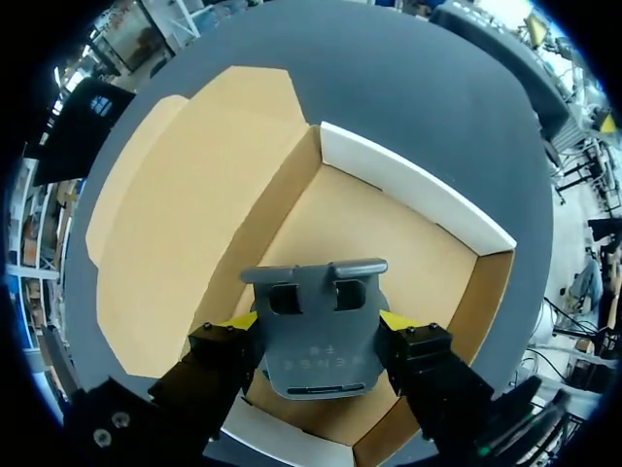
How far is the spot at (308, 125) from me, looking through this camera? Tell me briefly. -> Roughly 11.1 centimetres.
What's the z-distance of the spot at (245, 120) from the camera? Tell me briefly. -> Looks like 11.4 centimetres.
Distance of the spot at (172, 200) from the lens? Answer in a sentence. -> That's 10.9 centimetres.
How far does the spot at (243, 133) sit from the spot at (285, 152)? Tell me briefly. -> About 3.5 centimetres apart.
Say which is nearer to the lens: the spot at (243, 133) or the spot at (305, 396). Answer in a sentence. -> That would be the spot at (305, 396).
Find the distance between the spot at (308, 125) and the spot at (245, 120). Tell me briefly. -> About 4.5 centimetres, straight-line.
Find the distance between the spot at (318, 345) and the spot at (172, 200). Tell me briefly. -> Around 12.7 centimetres, point to point.
